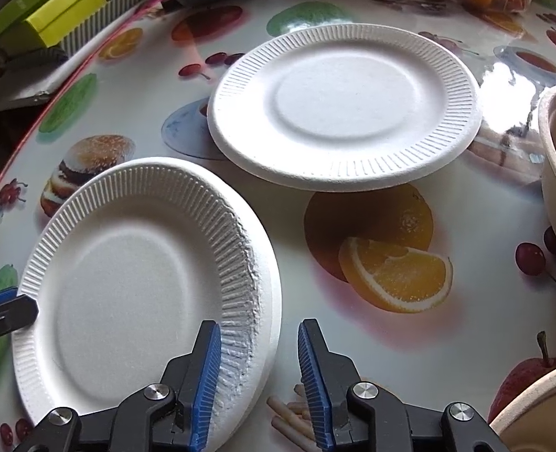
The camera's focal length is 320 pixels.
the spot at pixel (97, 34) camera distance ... 409 mm
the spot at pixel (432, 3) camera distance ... 262 mm
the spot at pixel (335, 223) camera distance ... 158 mm
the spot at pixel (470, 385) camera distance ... 110 mm
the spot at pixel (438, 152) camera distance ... 142 mm
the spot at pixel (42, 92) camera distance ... 355 mm
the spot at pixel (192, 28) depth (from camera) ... 302 mm
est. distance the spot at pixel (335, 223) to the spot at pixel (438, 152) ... 63 mm
